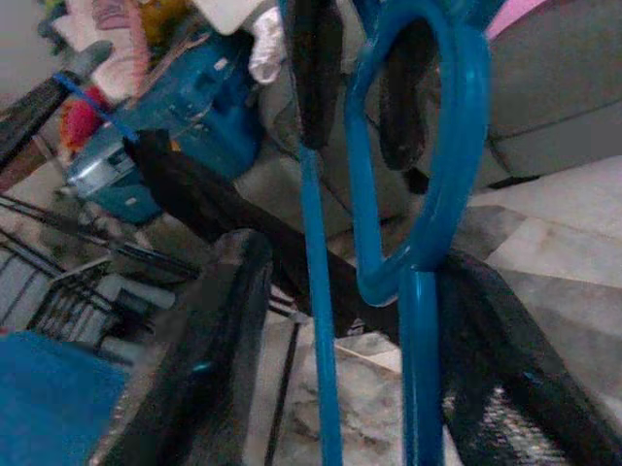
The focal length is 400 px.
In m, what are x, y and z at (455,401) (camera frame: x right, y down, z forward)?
(0.025, 0.030, 0.071)

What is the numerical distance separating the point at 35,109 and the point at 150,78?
619 mm

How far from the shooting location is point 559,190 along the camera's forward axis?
905mm

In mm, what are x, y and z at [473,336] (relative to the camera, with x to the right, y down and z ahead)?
(27, 18, 67)

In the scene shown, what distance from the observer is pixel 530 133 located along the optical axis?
82.3cm

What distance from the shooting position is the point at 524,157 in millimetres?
881

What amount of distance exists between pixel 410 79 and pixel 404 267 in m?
0.07

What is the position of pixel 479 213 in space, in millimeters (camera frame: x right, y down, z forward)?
(416, -52, 993)

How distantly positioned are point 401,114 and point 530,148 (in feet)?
2.81

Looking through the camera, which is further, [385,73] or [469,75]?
[385,73]

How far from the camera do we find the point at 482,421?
0.06m

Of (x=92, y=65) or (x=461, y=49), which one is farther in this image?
(x=92, y=65)

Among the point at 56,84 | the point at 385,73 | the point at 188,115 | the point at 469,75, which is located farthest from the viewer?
the point at 188,115

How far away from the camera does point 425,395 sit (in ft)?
0.25

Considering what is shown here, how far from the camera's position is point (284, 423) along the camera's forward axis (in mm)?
1015

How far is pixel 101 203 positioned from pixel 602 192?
1.27 metres

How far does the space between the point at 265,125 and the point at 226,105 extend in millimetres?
105

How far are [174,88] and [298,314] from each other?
2.094 feet

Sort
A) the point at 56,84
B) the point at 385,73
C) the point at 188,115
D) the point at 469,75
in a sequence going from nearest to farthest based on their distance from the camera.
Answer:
the point at 469,75
the point at 385,73
the point at 56,84
the point at 188,115

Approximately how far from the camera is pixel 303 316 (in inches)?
43.06

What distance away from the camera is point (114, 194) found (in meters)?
1.10

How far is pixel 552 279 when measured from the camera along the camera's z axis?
81.3cm

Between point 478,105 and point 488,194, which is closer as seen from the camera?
point 478,105
